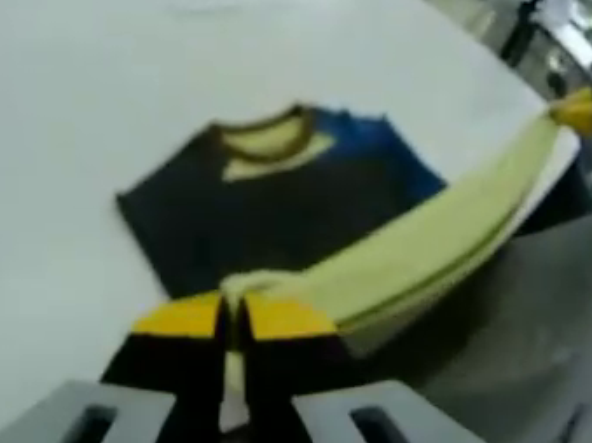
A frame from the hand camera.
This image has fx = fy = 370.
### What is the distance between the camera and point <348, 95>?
0.518 meters

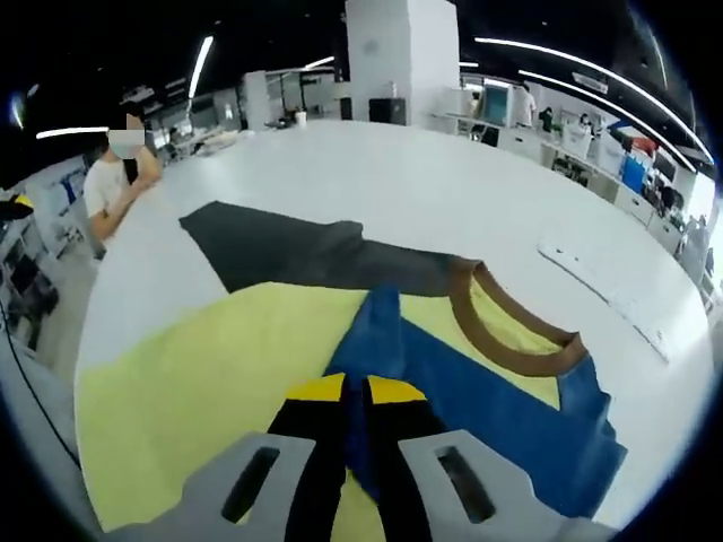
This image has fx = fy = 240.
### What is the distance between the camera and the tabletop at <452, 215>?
0.299 meters

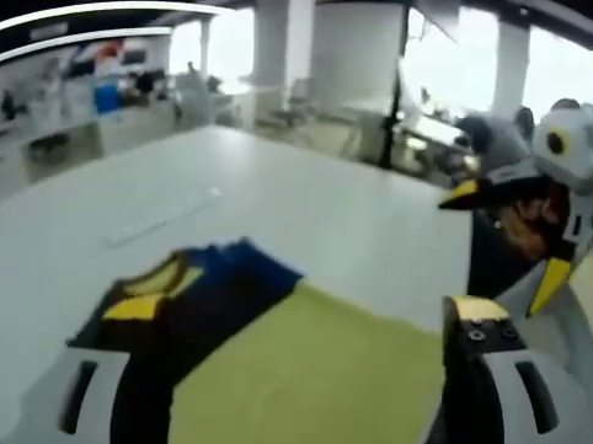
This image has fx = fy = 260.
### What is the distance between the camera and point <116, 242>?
0.430 meters

